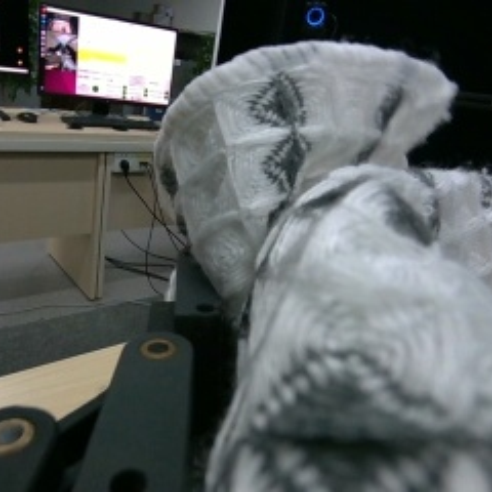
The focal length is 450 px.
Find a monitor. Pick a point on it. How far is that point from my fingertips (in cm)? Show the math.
Where the fingertips would meet: at (237, 271), depth ≈ 11.2 cm
Monitor: at (107, 56), depth ≈ 190.2 cm
Ahead = object depth − fingertip depth = 190.2 − 11.2 = 179.0 cm
Right of the fingertips ≈ -38.5 cm
Down from the fingertips ≈ -82.0 cm
Distance = √(ahead² + right² + down²) = √(179.0² + (-38.5)² + (-82.0)²) = 200.6 cm
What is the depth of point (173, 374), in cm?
7.3
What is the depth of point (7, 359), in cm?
151.3
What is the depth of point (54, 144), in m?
1.567
